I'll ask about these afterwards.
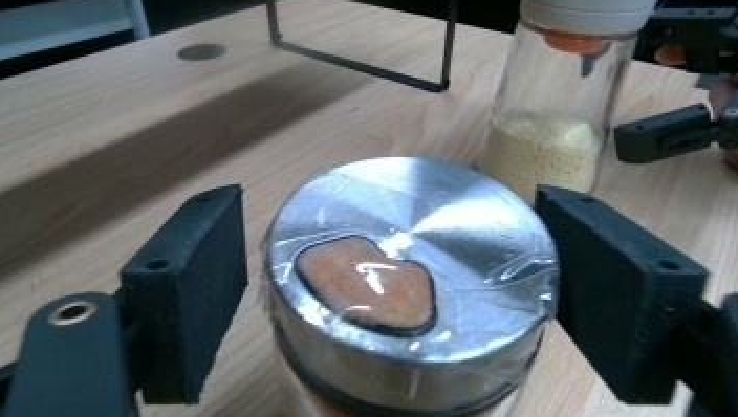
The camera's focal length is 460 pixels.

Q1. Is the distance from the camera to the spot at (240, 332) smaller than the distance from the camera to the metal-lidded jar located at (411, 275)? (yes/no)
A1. No.

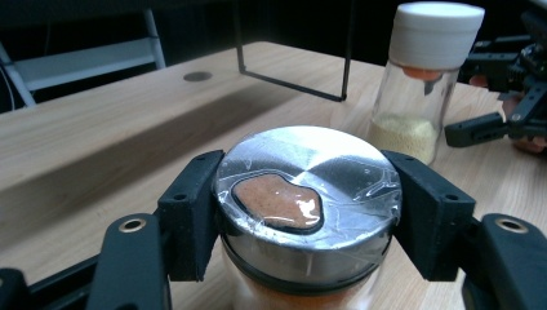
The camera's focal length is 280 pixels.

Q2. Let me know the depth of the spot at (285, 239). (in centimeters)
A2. 6.6 cm.

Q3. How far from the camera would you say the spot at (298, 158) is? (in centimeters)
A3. 9.2 cm.

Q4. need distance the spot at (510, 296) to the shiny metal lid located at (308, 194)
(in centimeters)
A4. 4.6 cm.

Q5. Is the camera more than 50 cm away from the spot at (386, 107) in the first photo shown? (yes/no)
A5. No.

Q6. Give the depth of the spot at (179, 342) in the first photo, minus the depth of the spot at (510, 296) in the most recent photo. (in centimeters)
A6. 2.0 cm.

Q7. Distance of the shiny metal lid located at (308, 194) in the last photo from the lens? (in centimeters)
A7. 7.9 cm.

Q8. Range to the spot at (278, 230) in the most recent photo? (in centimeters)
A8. 6.9 cm.

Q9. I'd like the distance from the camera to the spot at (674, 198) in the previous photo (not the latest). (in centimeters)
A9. 28.5 cm.

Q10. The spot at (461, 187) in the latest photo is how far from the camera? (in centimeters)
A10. 24.8 cm.

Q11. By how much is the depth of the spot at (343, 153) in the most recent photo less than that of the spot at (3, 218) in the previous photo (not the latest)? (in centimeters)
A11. 12.7 cm.

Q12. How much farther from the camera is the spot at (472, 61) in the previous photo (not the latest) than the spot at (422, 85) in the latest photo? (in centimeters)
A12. 25.1 cm.

